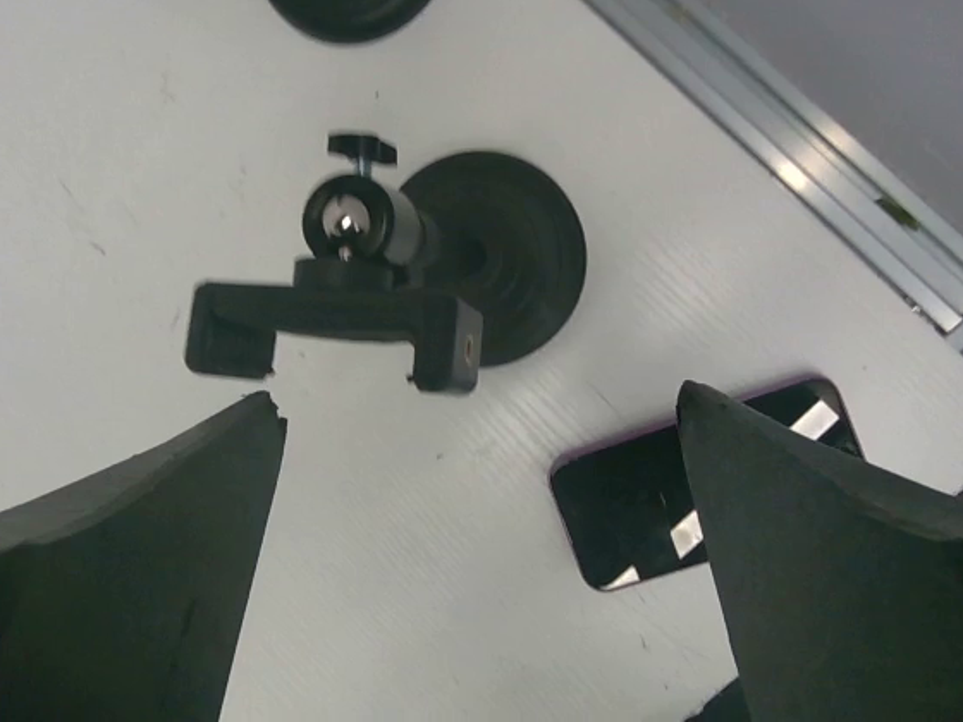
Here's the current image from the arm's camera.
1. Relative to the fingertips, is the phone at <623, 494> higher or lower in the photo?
lower
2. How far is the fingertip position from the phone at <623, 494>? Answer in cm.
21.3
